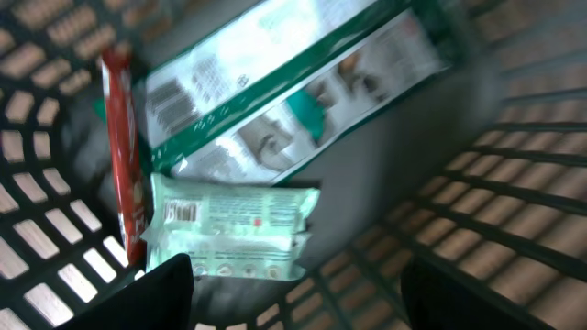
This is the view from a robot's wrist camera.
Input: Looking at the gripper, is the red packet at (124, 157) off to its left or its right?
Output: Left.
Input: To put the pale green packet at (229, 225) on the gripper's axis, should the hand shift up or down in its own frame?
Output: Down.
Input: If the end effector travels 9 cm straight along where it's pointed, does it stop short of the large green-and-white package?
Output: Yes.
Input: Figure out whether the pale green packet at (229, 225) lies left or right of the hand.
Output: Left.
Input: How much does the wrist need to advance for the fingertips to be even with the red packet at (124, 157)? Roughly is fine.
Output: About 14 cm.
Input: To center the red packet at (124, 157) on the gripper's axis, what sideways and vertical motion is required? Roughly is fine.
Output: Left: 13 cm; down: 2 cm.
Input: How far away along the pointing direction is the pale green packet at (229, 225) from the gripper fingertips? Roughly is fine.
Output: About 13 cm.
